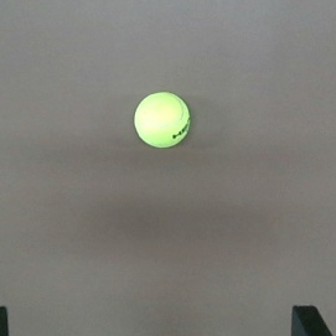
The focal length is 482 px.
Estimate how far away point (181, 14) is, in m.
0.580
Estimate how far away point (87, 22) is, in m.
0.584
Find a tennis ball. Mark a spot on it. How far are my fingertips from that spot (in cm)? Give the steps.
Where the fingertips would meet: at (152, 316), depth ≈ 16.4 cm
Tennis ball: at (164, 119), depth ≈ 54.8 cm
Ahead = object depth − fingertip depth = 54.8 − 16.4 = 38.4 cm
Right of the fingertips ≈ -1.0 cm
Down from the fingertips ≈ -7.9 cm
Distance = √(ahead² + right² + down²) = √(38.4² + (-1.0)² + (-7.9)²) = 39.2 cm
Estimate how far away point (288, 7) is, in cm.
57.5
